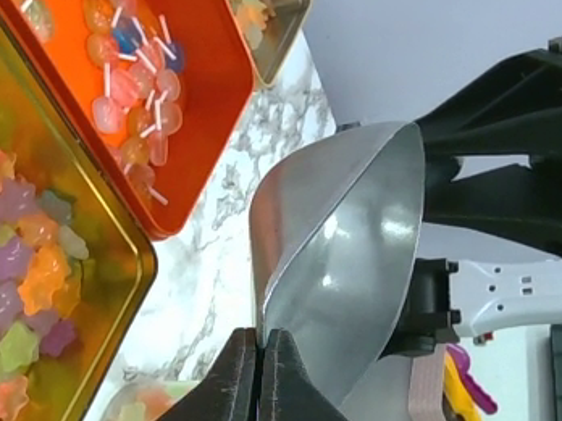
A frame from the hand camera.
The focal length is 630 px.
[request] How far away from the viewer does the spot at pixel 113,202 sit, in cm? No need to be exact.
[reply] It's 31 cm away.
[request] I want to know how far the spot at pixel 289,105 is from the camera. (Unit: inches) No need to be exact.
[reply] Its depth is about 26 in.
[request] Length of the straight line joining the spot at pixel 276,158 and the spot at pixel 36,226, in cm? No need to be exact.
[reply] 34 cm
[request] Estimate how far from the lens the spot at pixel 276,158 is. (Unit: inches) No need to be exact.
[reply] I'd say 25 in.
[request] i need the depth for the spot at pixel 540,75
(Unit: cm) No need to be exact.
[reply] I'd say 26 cm.
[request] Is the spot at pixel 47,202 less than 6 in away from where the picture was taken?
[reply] no
